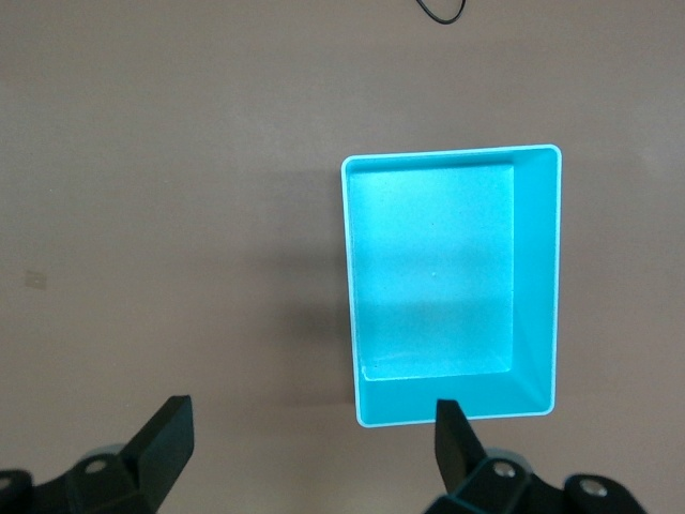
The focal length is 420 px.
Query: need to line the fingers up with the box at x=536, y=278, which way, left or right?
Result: Right
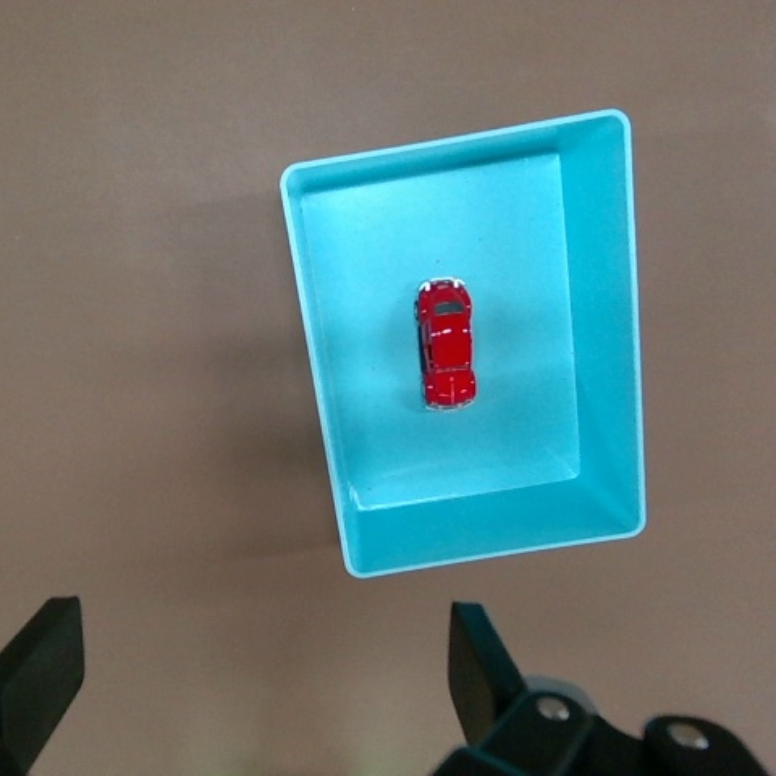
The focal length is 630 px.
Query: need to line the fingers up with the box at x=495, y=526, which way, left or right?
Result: Right
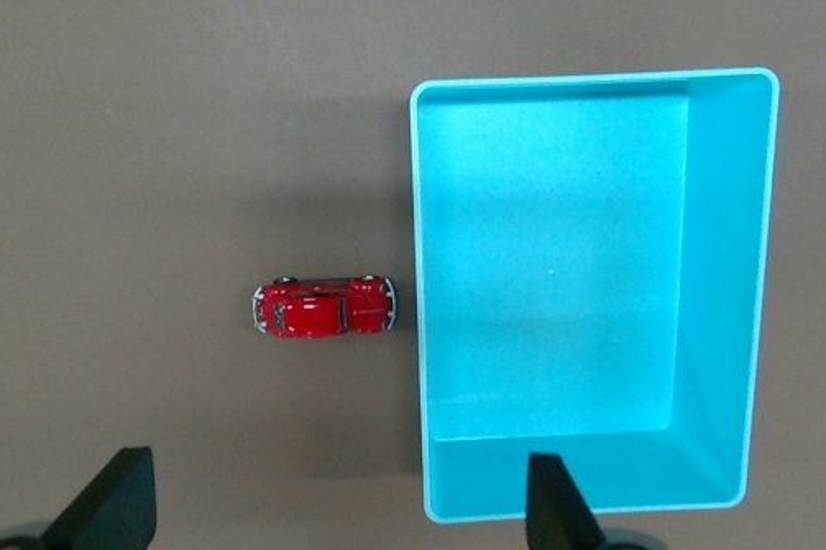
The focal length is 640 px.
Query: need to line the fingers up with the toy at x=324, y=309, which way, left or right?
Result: Left
